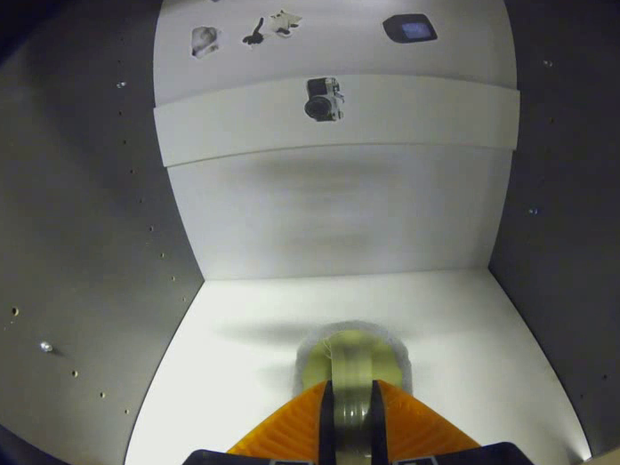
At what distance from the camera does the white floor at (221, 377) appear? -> 20 centimeters
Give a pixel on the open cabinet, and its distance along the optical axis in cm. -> (345, 208), 27 centimeters
